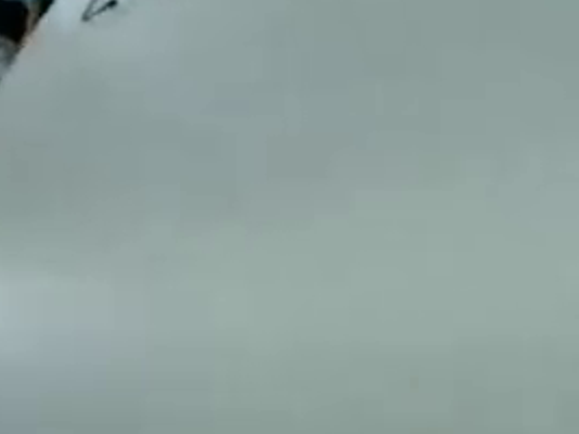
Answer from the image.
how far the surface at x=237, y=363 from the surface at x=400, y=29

7.2 in

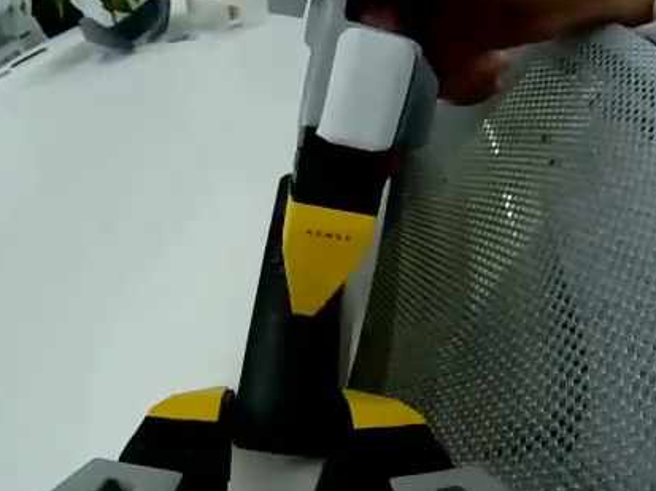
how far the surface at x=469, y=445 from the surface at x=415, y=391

1.5 in

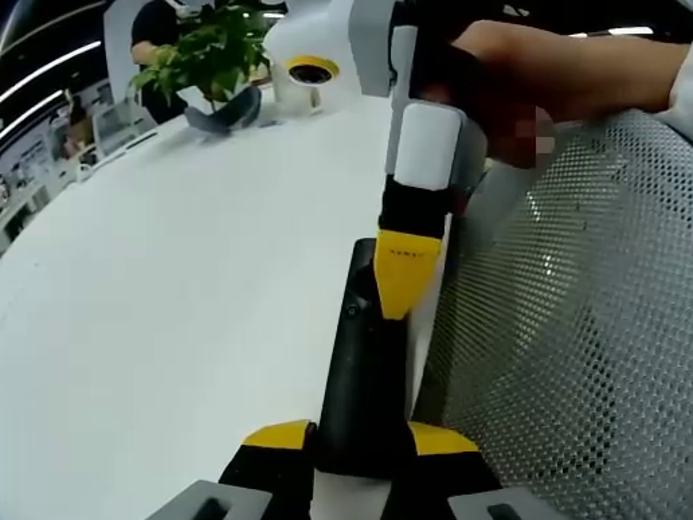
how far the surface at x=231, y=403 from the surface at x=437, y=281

6.0 in

